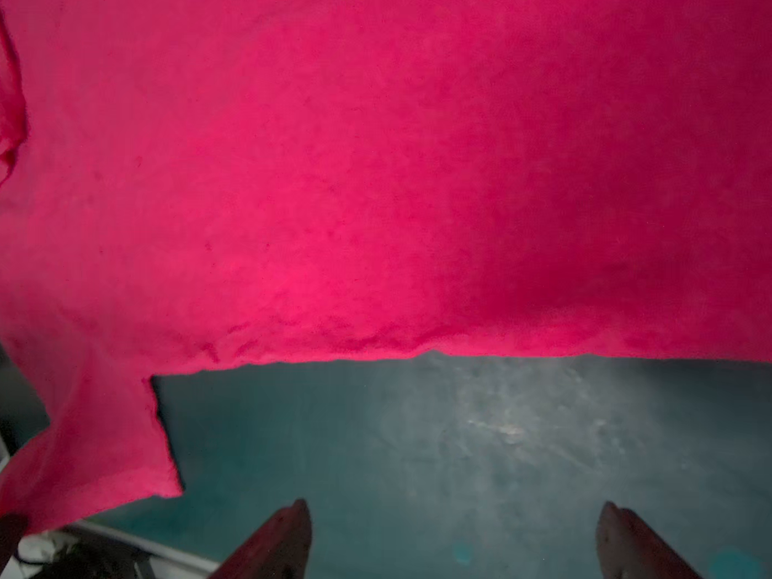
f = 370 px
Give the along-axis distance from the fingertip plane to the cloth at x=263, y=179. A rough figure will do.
0.13m

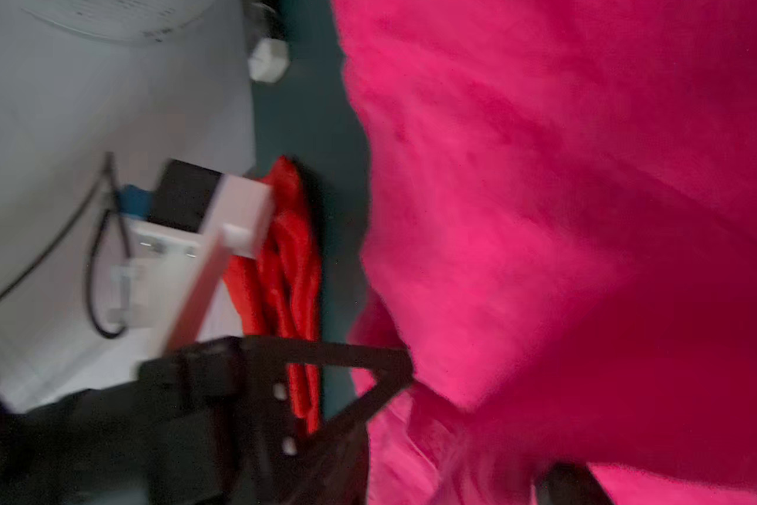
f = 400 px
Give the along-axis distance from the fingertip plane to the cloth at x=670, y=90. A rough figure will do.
0.04m

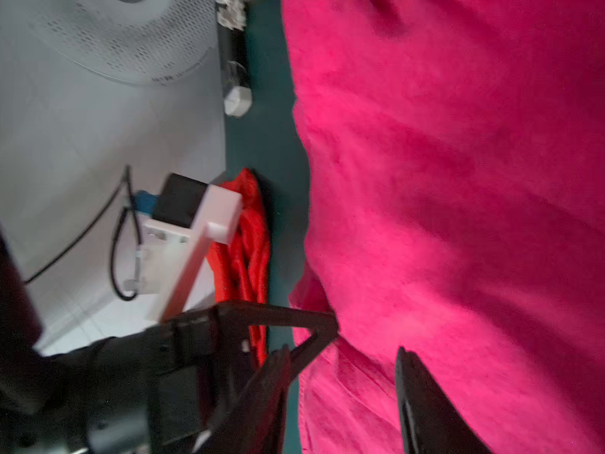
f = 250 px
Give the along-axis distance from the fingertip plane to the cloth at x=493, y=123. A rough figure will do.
0.03m

